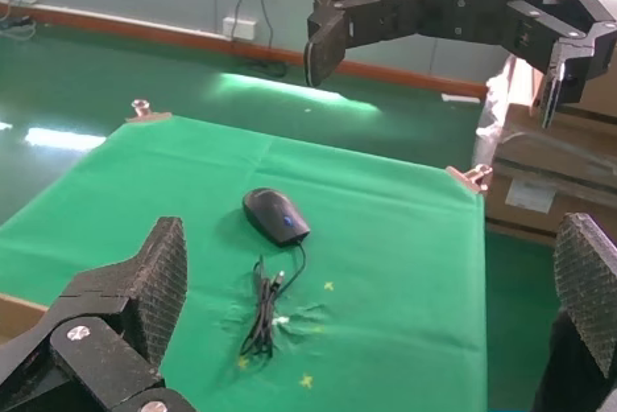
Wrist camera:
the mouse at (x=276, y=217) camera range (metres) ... 0.738
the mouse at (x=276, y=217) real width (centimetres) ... 5.9
